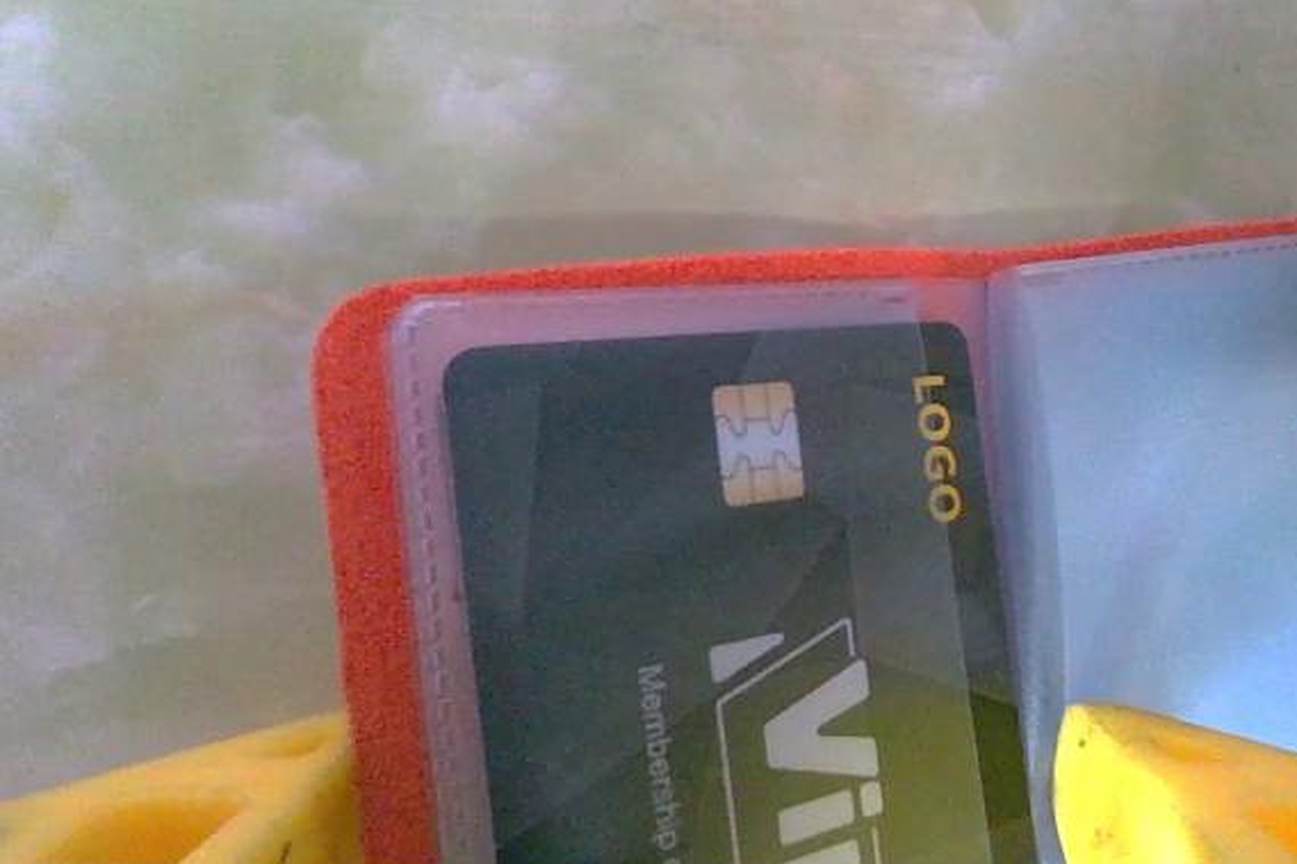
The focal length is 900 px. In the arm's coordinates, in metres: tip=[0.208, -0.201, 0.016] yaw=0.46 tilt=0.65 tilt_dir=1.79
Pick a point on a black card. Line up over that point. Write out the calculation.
Black card: at (687, 598)
Spot straight below the gripper: (739, 694)
Gap right in the picture ≈ -0.008 m
Gap up in the picture ≈ 0.012 m
Picture right, in the arm's axes = (cos(yaw), sin(yaw)) = (cos(0.46), sin(0.46)) = (0.896, 0.444)
Picture up, in the arm's axes = (-sin(yaw), cos(yaw)) = (-0.444, 0.896)
Move = gap right · picture right + gap up · picture up = -0.008 · (0.896, 0.444) + 0.012 · (-0.444, 0.896) = (-0.012, 0.007) m
Goal = tip + move = (0.208, -0.201) + (-0.012, 0.007) = (0.196, -0.194) m
Distance to move = √((-0.012)² + 0.007²) = 0.014 m
Lined up before the move (within 0.02 m)? 0.014 < 0.02, so yes
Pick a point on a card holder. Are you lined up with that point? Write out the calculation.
Card holder: at (368, 555)
Spot straight below the gripper: (739, 694)
Gap right in the picture ≈ -0.035 m
Gap up in the picture ≈ 0.015 m
Picture right, in the arm's axes = (cos(yaw), sin(yaw)) = (cos(0.46), sin(0.46)) = (0.896, 0.444)
Picture up, in the arm's axes = (-sin(yaw), cos(yaw)) = (-0.444, 0.896)
Move = gap right · picture right + gap up · picture up = -0.035 · (0.896, 0.444) + 0.015 · (-0.444, 0.896) = (-0.038, -0.002) m
Goal = tip + move = (0.208, -0.201) + (-0.038, -0.002) = (0.170, -0.203) m
Distance to move = √((-0.038)² + (-0.002)²) = 0.038 m
Lined up (within 0.02 m)? 0.038 ≥ 0.02, so no
